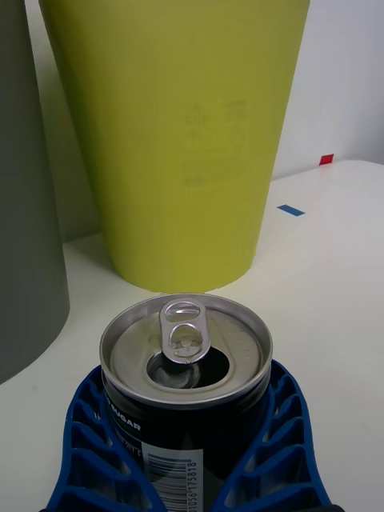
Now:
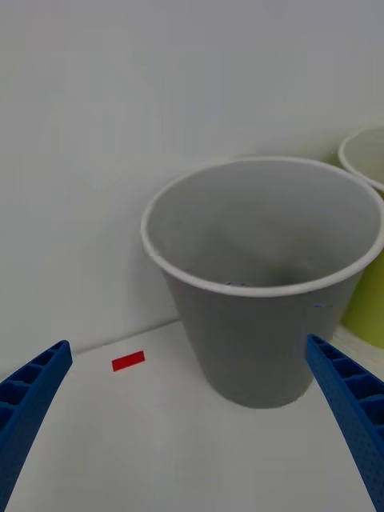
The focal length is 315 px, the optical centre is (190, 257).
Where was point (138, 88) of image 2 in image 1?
out of view
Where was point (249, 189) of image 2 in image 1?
out of view
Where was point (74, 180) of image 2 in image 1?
out of view
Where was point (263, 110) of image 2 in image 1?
out of view
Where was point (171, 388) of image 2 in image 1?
out of view
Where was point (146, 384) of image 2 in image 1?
out of view
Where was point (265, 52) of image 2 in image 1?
out of view
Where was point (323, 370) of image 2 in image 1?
on the gripper
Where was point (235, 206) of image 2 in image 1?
out of view
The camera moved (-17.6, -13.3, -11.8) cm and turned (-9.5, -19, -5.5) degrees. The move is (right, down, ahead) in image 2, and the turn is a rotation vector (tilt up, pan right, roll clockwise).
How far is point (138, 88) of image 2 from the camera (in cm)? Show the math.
Same point in image 1: out of view, so can't triangulate
Depth by eye ≈ 28.8 cm
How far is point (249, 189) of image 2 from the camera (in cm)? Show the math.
Same point in image 1: out of view, so can't triangulate
Depth by eye ≈ 36.7 cm
